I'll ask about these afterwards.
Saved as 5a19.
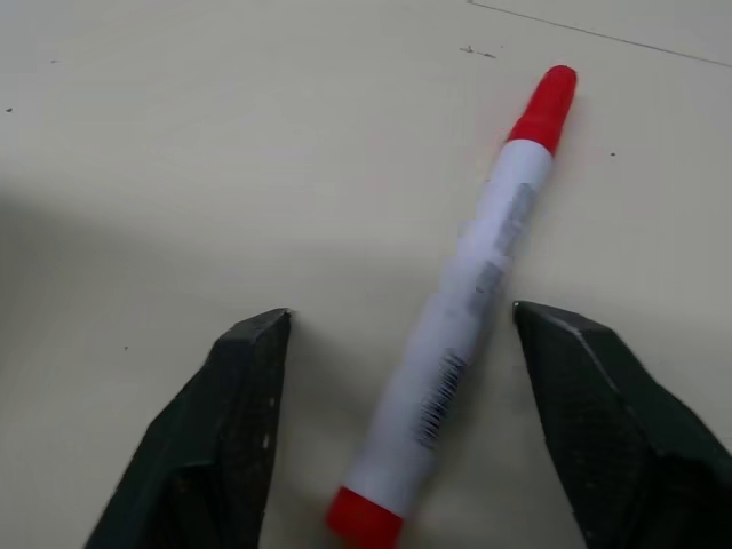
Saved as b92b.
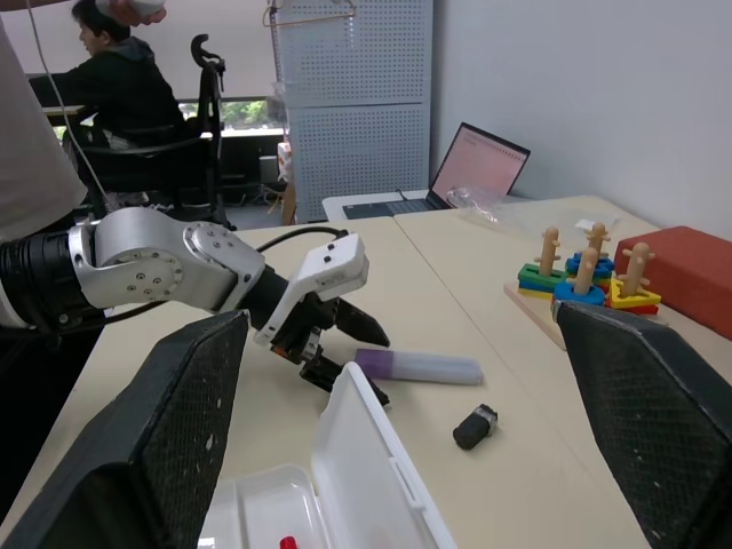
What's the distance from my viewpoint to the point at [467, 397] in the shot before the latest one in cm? 9.7 cm
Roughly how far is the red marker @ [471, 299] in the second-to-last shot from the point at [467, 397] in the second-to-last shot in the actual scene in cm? 2.1 cm
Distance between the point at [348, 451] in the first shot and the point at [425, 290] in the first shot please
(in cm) 3.9 cm
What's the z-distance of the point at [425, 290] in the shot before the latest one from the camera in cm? 10.6 cm
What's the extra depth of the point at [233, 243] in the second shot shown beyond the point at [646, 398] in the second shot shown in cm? 29.7 cm
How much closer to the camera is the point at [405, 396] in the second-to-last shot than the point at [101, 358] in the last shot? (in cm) 36.7 cm
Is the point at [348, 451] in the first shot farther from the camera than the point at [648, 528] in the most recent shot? yes
